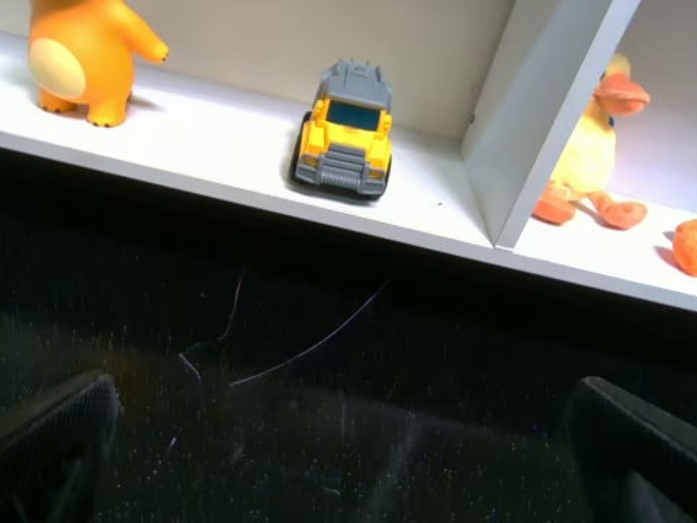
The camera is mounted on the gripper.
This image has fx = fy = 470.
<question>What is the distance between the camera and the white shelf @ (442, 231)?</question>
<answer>31.2 centimetres</answer>
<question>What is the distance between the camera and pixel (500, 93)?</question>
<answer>37.7 centimetres</answer>
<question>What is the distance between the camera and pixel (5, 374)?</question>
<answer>24.7 centimetres</answer>
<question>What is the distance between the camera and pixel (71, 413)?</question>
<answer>8.1 centimetres</answer>
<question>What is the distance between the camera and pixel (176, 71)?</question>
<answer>44.6 centimetres</answer>
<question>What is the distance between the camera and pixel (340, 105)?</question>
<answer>29.3 centimetres</answer>
